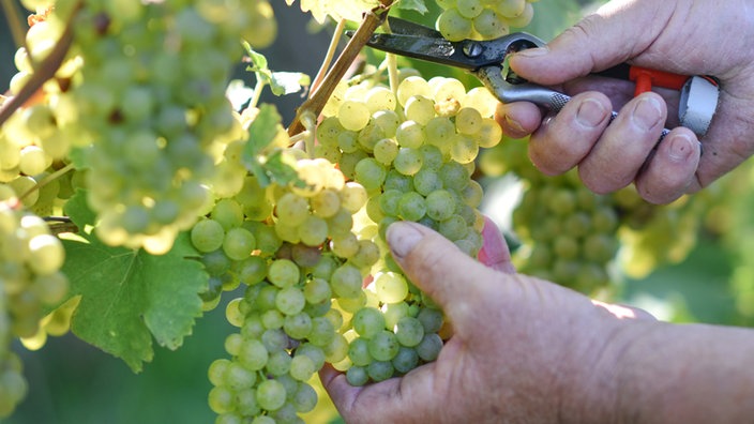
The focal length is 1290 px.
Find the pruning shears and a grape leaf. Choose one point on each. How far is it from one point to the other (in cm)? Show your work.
Pruning shears: pixel (529, 91), depth ≈ 64.9 cm
Grape leaf: pixel (130, 291), depth ≈ 56.9 cm
Offset in the image plane ≈ 20.9 cm
Depth offset = 64.9 - 56.9 = 8.0 cm
Total distance = sqrt(offset in the image plane^2 + depth offset^2) = sqrt(20.9^2 + 8.0^2) = 22.4 cm
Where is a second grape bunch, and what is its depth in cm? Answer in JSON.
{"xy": [412, 188], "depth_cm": 59.5}
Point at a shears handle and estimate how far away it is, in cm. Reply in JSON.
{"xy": [645, 78], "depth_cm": 68.7}
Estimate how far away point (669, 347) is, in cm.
54.0
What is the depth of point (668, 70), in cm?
69.1
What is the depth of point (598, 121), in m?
0.653
